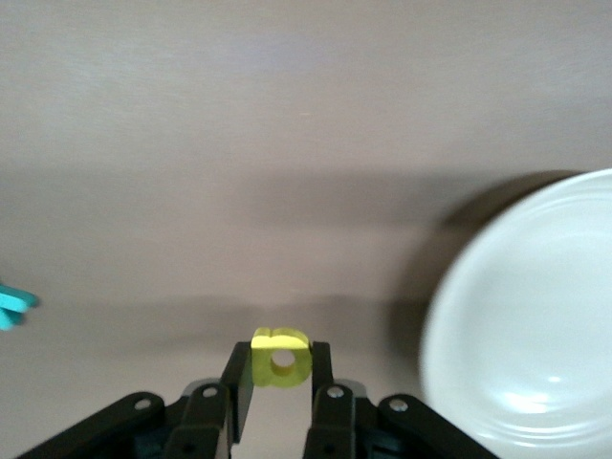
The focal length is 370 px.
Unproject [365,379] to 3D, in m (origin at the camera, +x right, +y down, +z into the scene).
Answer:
(0.036, 0.094, 0.233)

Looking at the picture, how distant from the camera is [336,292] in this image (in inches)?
8.53

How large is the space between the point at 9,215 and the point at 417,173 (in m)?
0.222

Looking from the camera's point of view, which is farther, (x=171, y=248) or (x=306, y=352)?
(x=171, y=248)

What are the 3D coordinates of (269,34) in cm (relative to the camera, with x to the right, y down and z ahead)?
(-1.9, -9.6, 18.1)

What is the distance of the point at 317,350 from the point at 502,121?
6.03 inches

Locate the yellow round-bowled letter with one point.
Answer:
(280, 361)

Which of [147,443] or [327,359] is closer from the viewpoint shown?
[147,443]

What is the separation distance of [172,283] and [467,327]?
174 mm

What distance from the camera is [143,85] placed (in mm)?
184

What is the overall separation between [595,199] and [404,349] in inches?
5.31

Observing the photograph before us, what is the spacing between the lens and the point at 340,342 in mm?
226

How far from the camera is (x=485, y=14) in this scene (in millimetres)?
183

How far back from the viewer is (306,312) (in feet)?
0.720

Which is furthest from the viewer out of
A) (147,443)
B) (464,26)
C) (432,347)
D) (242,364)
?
(432,347)

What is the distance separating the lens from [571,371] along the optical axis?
23.3 centimetres

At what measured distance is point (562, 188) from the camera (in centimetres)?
18.3

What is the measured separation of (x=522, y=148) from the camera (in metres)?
0.200
